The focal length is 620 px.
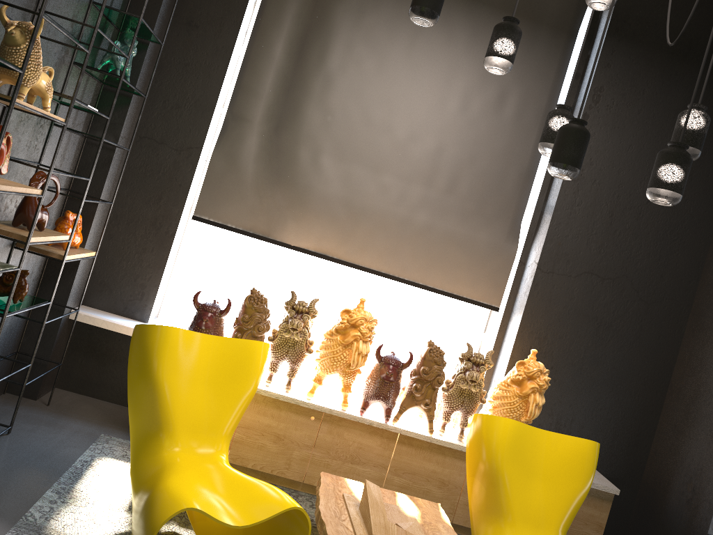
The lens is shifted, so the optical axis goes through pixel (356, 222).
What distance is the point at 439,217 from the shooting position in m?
4.22

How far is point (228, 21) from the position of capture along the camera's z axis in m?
4.10

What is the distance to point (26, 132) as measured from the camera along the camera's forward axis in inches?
117

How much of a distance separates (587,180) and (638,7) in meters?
1.21

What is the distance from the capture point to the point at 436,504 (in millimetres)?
3180

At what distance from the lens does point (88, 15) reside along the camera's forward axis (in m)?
3.23

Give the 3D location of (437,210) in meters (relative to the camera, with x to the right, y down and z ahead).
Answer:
(0.56, -0.08, 4.22)

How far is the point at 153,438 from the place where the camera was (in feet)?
8.69

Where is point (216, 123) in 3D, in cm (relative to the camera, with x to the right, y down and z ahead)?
(-98, -69, 431)

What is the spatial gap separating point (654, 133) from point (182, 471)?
139 inches

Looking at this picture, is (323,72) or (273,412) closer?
(273,412)

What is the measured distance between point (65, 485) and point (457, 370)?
212cm

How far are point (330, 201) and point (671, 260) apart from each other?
2.32 meters

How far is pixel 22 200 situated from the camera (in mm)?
2870

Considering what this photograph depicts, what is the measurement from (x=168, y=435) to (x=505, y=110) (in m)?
2.98

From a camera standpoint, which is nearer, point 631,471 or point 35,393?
point 35,393

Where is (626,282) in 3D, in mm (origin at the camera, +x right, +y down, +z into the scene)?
(1799, 397, 4106)

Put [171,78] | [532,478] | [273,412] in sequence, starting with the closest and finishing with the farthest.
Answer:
[532,478] < [273,412] < [171,78]

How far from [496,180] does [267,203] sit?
62.0 inches

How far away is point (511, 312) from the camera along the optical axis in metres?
4.25

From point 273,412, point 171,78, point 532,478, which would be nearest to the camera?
point 532,478

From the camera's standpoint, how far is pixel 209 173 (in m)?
4.08

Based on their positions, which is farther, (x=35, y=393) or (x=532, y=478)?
(x=35, y=393)
